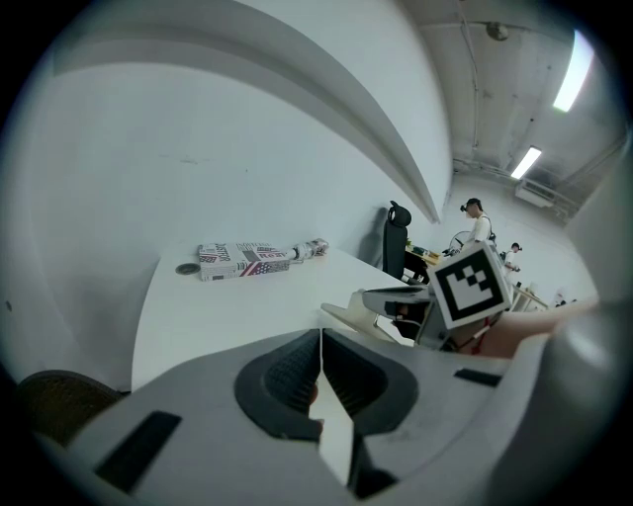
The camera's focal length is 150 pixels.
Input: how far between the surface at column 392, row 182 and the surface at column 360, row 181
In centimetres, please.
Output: 47.4 cm
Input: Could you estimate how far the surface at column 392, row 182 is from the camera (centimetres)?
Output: 108.5 cm
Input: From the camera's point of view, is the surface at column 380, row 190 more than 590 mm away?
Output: yes
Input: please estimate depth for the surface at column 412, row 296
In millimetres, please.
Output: 165 mm
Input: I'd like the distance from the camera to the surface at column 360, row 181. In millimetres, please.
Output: 817 mm
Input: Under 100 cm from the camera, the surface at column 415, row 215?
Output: no
